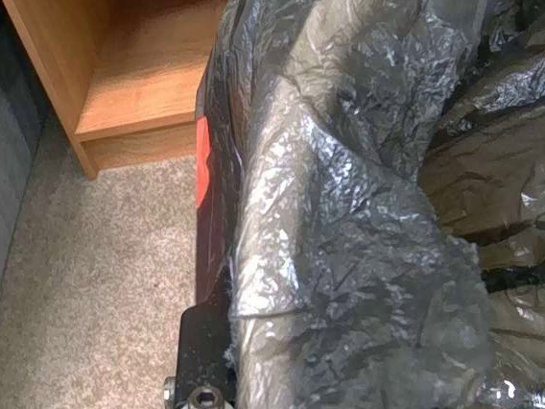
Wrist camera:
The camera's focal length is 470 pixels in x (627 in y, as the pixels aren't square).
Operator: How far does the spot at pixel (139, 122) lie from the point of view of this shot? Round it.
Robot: 62 cm
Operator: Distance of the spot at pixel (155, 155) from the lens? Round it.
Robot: 66 cm
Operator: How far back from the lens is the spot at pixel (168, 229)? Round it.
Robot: 60 cm
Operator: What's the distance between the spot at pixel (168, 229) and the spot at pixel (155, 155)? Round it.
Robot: 10 cm
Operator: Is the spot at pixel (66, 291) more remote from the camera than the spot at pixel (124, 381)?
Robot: Yes
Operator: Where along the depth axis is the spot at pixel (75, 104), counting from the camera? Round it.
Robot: 63 cm
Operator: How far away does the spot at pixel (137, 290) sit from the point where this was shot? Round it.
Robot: 56 cm
